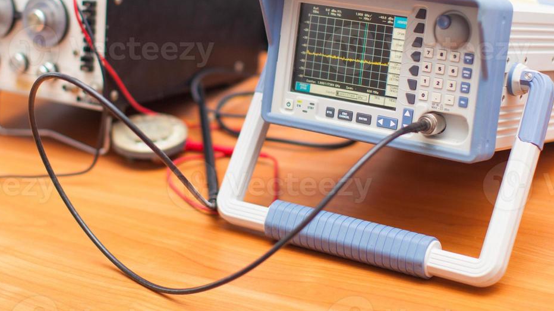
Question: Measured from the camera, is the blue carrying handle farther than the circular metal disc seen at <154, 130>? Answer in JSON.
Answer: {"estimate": false}

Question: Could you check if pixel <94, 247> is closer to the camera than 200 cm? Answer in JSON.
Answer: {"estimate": true}

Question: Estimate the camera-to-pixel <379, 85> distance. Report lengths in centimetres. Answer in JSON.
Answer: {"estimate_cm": 108.2}

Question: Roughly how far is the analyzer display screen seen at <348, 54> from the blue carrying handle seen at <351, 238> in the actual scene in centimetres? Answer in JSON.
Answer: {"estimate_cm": 18.5}

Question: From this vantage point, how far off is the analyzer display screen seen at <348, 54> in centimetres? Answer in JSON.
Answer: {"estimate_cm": 109.5}

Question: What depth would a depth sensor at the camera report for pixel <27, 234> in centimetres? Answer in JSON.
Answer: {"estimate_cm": 111.8}

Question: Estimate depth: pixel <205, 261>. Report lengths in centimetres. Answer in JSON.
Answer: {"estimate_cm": 107.3}

